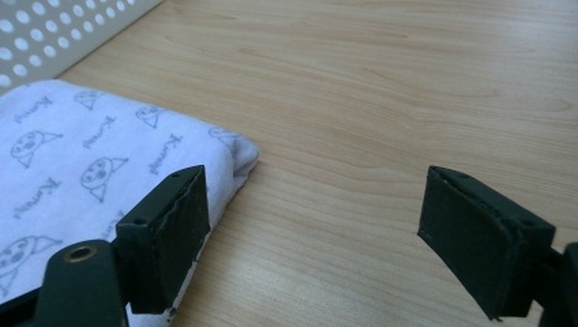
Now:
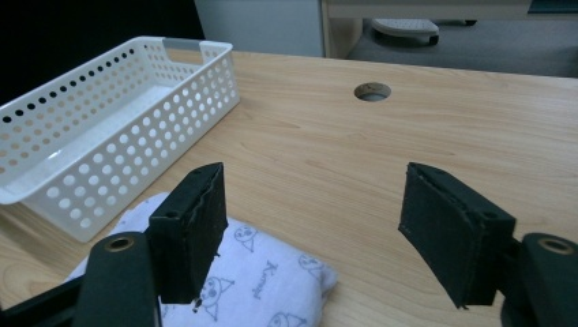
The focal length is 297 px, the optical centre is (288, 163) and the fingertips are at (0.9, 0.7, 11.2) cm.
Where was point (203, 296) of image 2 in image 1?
[89, 179]
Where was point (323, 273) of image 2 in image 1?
[238, 142]
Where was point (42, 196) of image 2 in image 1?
out of view
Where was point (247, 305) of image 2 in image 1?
[140, 182]
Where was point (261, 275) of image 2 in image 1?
[161, 149]
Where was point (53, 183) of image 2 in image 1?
out of view
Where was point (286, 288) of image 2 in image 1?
[189, 157]
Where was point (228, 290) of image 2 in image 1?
[120, 169]
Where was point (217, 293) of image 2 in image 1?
[107, 174]
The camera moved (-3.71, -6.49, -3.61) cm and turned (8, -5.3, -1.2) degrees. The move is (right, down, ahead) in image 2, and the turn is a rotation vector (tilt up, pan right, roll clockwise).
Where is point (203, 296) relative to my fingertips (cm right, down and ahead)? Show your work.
Match in image 1: (89, 179)
Lens distortion: small
With the camera's turn undone = (89, 179) rotated by (-8, 5.3, 1.2) degrees = (123, 215)
Shift in y = 215 - 296 = -81 px
Pixels from centre = 215 - 163 = 52 px
Depth = (focal length * move down - pixels from centre * move ahead) / shift = (297 * (-6.49) - 52 * (-3.61)) / (-81) = (-1927.53 - (-187.72)) / (-81) = -1739.81 / (-81) = 21.5 cm
Right of the camera = (x - centre x) * depth / focal length = (203 - 288) * 21.5 / 297 = -6.2 cm
Down from the camera = (y - centre y) * depth / focal length = (296 - 163) * 21.5 / 297 = 9.6 cm
From the fingertips = (right, down, depth) - fingertips = (-6.2, 9.6, 21.5) - (0.9, 0.7, 11.2) = (-7.1, 8.9, 10.3) cm
Between the fingers? no
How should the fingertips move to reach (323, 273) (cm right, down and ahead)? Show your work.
Match in image 1: (238, 142)
Lens distortion: small
With the camera's turn undone = (238, 142) rotated by (-8, 5.3, 1.2) degrees = (266, 183)
Shift in y = 183 - 273 = -90 px
Pixels from centre = 183 - 163 = 20 px
Depth = (focal length * move down - pixels from centre * move ahead) / shift = (297 * (-6.49) - 20 * (-3.61)) / (-90) = (-1927.53 - (-72.2)) / (-90) = -1855.33 / (-90) = 20.6 cm
Right of the camera = (x - centre x) * depth / focal length = (323 - 288) * 20.6 / 297 = 2.4 cm
Down from the camera = (y - centre y) * depth / focal length = (273 - 163) * 20.6 / 297 = 7.6 cm
From the fingertips = (right, down, depth) - fingertips = (2.4, 7.6, 20.6) - (0.9, 0.7, 11.2) = (1.5, 6.9, 9.4) cm
Between the fingers? no
